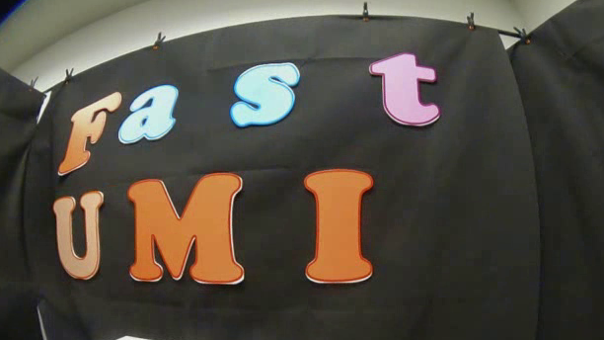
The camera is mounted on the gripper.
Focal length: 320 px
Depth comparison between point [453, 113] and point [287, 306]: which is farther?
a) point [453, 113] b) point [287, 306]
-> a) point [453, 113]
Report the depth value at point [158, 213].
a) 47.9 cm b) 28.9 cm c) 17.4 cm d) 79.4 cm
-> d) 79.4 cm
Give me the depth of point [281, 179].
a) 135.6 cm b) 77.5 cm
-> b) 77.5 cm
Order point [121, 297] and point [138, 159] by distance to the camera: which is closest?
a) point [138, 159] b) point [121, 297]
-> b) point [121, 297]
